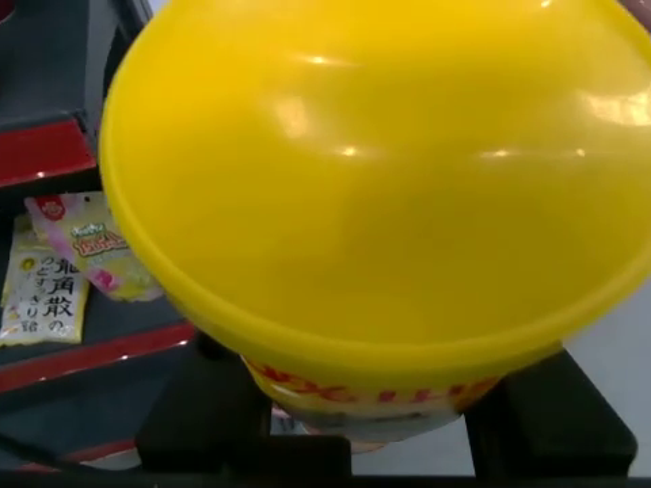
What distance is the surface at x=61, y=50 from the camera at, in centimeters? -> around 40.1 centimeters
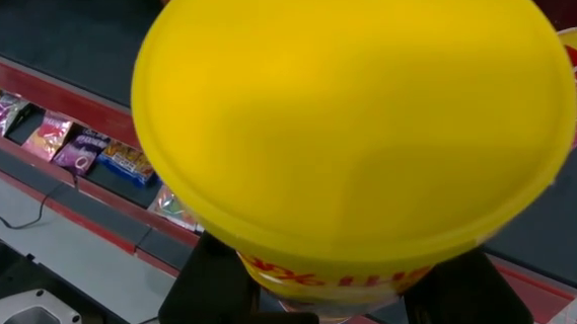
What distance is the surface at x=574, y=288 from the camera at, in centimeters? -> around 23.8 centimeters
